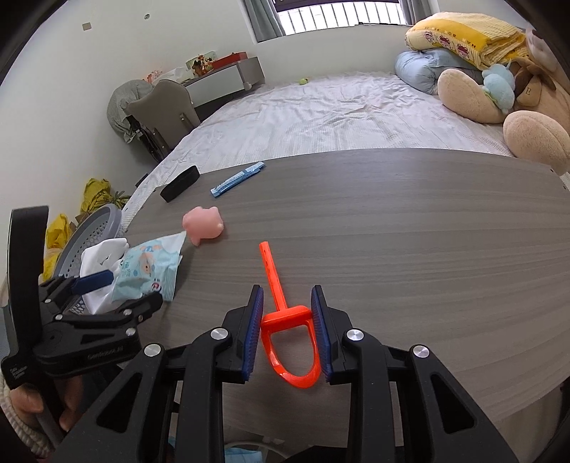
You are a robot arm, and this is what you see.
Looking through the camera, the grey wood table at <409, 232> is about 16.5cm away.
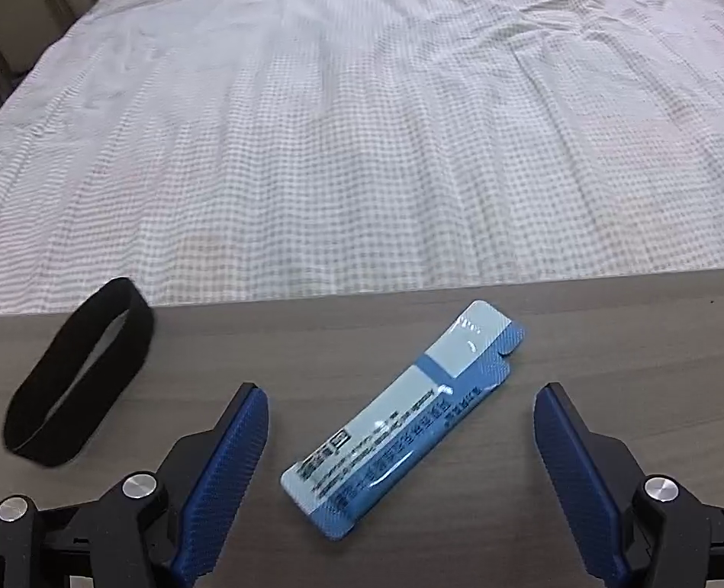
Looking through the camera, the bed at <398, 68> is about 39.6cm away.
